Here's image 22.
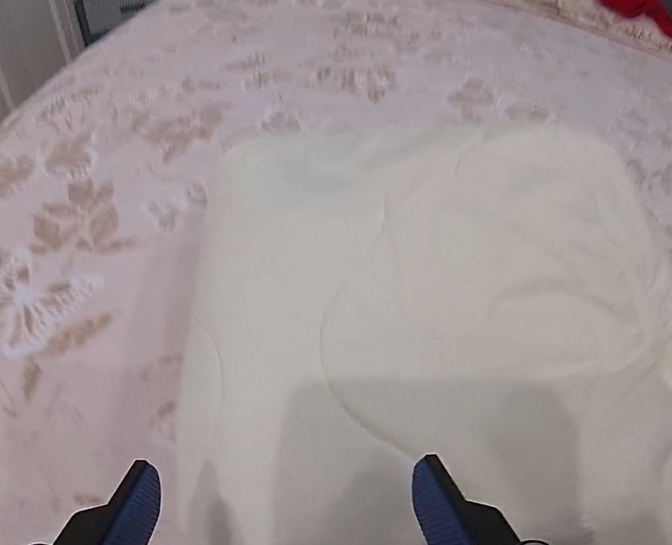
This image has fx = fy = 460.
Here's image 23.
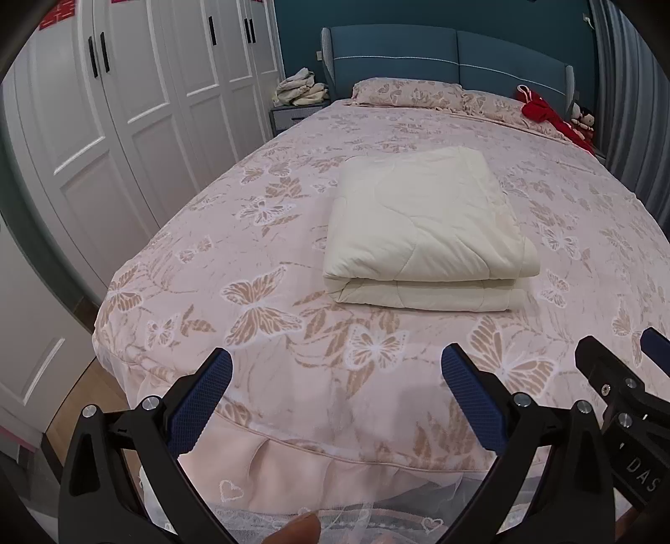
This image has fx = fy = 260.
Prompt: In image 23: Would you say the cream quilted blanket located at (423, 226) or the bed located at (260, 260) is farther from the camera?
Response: The bed, I'd say.

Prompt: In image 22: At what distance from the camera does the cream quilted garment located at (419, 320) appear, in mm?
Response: Estimated at 166 millimetres.

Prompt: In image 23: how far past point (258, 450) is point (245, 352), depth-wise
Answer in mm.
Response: Roughly 83 millimetres.

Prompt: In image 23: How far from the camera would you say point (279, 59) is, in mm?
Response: Close to 1586 millimetres.

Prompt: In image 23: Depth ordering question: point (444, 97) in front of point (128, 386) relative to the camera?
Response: no

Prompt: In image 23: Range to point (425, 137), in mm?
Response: About 780 millimetres.

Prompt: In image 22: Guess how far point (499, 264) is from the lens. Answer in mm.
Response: Looks like 178 millimetres.

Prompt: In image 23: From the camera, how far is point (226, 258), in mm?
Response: Around 394 millimetres.

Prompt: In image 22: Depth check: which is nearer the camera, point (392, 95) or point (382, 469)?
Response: I'd say point (382, 469).

